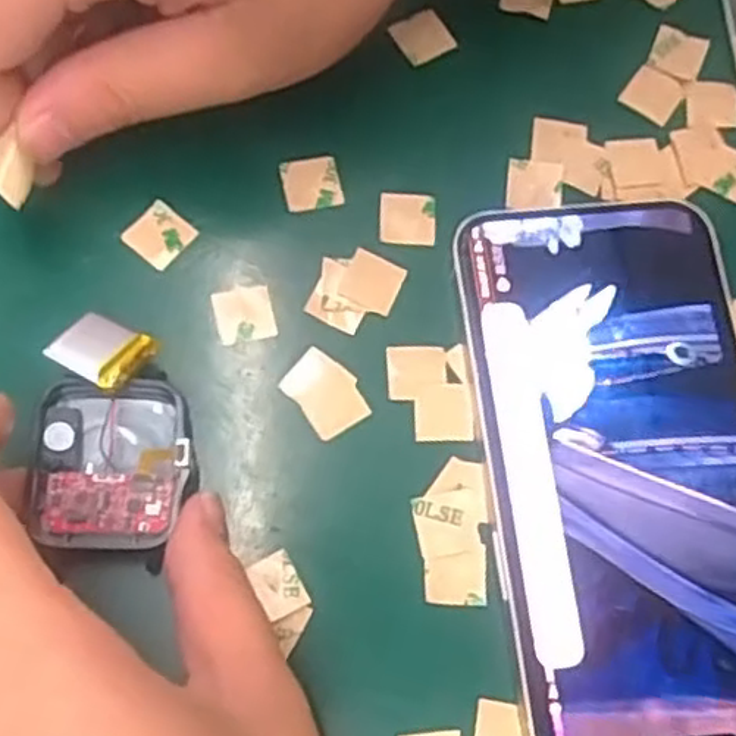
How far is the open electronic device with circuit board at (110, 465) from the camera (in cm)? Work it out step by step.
Edges: (134, 378), (133, 553)
Actual span ≈ 4.3 cm
Span in the image = √((134 − 133)² + (553 − 378)²) = 175 px
Focal length ≈ 910 px
Distance from the camera = focal length × actual span / span in the image = 910 × 4.3 / 175 = 22.4 cm
